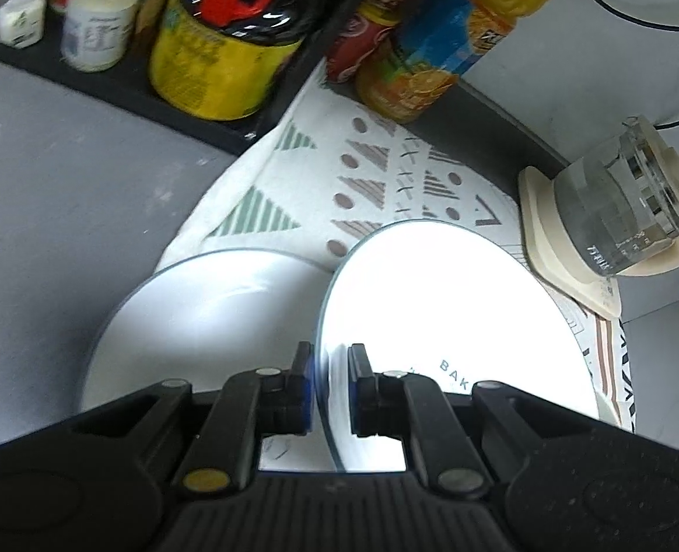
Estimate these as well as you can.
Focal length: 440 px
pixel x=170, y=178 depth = 11 inches.
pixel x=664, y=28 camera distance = 12 inches.
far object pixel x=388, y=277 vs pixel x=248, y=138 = Pixel x=248, y=138.
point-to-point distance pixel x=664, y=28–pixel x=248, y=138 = 18 inches.
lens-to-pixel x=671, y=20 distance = 13 inches.
